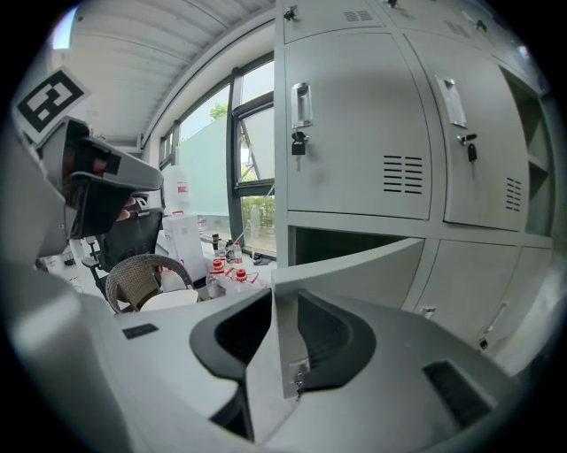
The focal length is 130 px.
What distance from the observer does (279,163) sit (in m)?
0.26

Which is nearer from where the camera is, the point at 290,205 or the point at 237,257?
the point at 290,205

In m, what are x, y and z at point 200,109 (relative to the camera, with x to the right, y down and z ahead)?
(-1.274, -1.736, 1.461)

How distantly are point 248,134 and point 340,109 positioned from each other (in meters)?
1.39

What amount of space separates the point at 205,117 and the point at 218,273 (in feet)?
6.76

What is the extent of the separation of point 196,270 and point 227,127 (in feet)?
5.00

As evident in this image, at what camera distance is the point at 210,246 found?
154.3cm

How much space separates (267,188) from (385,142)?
39.92 inches

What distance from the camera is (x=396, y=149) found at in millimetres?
161

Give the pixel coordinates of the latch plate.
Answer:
[297,377]

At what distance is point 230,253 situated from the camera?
1158 millimetres

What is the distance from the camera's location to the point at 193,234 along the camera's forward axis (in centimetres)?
117.2

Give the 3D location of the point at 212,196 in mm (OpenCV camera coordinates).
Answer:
(-931, -336, 1587)

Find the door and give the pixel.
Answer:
(354, 265)

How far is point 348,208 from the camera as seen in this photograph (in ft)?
0.72

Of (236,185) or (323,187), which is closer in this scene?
(323,187)

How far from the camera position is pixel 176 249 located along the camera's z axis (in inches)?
40.35

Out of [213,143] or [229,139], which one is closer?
[229,139]

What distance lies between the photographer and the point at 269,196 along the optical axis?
1.25 metres
